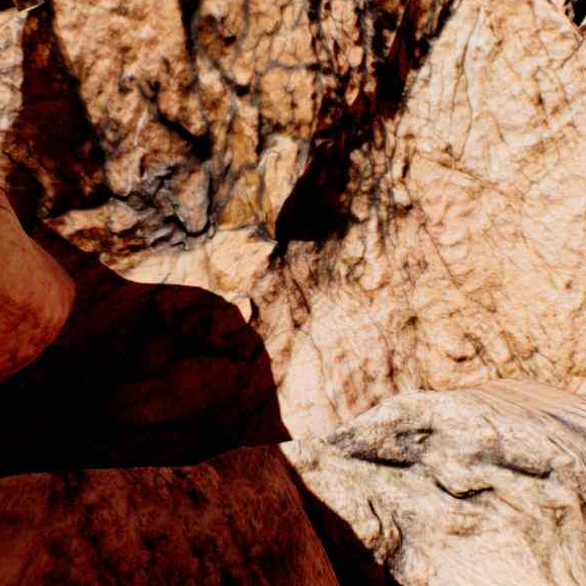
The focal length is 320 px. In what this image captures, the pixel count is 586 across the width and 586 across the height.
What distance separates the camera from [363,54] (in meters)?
11.7

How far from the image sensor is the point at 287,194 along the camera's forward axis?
11656 millimetres

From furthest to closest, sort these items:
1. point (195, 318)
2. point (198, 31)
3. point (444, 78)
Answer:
point (444, 78) → point (198, 31) → point (195, 318)

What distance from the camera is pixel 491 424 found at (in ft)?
24.5

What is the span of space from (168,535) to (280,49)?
13284mm

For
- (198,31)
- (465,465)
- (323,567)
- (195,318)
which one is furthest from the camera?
(198,31)

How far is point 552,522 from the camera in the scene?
6.50 metres

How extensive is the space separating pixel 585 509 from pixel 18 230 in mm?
11482

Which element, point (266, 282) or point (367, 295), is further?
point (367, 295)

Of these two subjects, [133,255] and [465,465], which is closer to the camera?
[465,465]

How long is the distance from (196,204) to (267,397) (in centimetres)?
851

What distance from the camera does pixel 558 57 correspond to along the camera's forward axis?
13.8 meters

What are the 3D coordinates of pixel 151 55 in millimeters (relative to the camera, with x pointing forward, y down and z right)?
(12126, -8645, -5154)

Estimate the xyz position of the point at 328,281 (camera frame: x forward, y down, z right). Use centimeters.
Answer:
(1281, -42, 141)

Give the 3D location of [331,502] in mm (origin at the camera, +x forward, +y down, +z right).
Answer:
(7000, 4633, 854)

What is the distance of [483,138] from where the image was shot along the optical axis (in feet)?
44.5

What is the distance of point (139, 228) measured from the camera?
44.6 ft

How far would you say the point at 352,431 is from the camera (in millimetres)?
7853

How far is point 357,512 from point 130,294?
31.7 feet

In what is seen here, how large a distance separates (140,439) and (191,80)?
1197 cm

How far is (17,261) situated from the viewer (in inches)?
177

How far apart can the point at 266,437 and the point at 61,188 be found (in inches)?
448

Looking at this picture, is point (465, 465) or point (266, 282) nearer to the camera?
point (465, 465)
